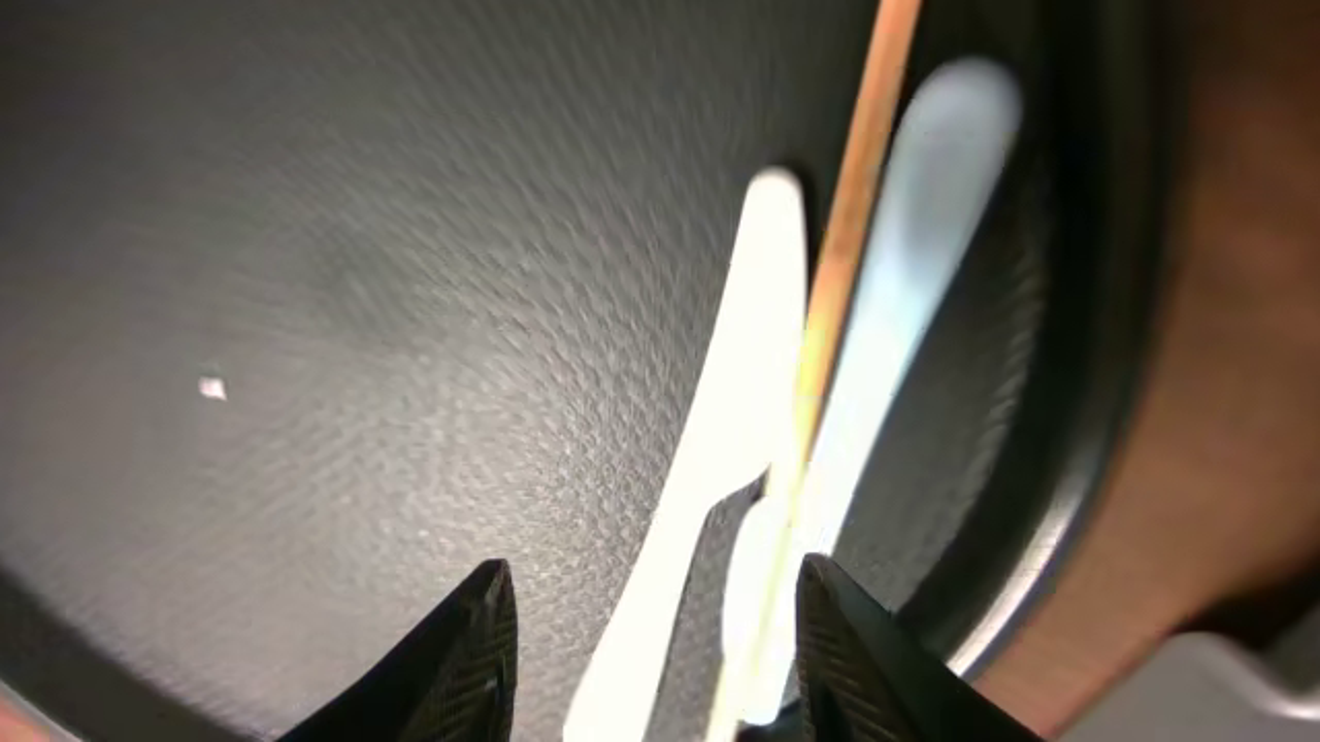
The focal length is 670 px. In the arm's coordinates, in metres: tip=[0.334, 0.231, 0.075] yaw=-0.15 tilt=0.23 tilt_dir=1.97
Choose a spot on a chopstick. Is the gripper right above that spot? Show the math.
Chopstick: at (867, 145)
Spot straight below the gripper: (693, 427)
Offset right in the image: about 0.038 m
Offset up in the image: about 0.069 m
Image right, in the arm's axes = (cos(yaw), sin(yaw)) = (cos(-0.15), sin(-0.15)) = (0.989, -0.149)
Image up, in the arm's axes = (-sin(yaw), cos(yaw)) = (0.149, 0.989)
Move = offset right * image right + offset up * image up = 0.038 * (0.989, -0.149) + 0.069 * (0.149, 0.989) = (0.048, 0.063) m
Target = tip + move = (0.334, 0.231) + (0.048, 0.063) = (0.382, 0.294) m
Length of the move = sqrt(0.048^2 + 0.063^2) = 0.079 m
Lined up (within 0.02 m)? 0.079 >= 0.02, so no
